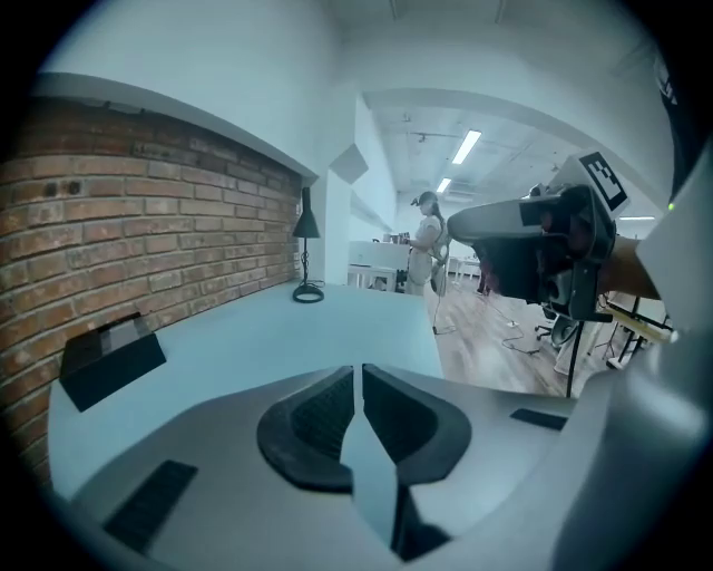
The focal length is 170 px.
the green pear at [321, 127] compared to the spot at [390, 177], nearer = No green pear in this image.
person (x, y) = [426, 241]
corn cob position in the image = Can't see any corn cob.
